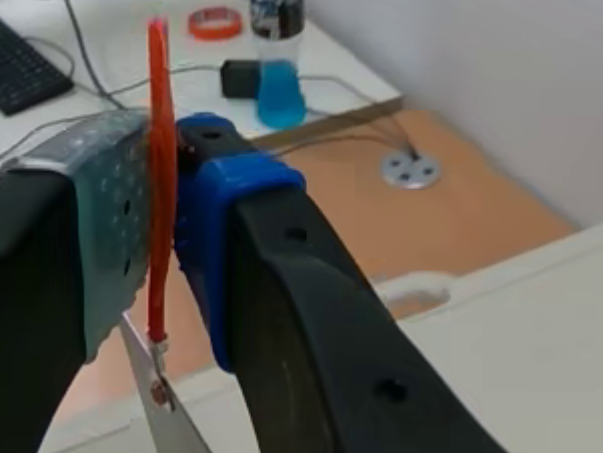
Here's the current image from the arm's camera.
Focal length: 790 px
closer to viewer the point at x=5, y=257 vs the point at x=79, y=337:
the point at x=5, y=257
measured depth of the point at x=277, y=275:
8.5 cm
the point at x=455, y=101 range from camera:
102.4 cm
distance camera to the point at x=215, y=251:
10.7 cm
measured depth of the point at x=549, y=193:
92.5 cm
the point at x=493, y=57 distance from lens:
92.4 cm
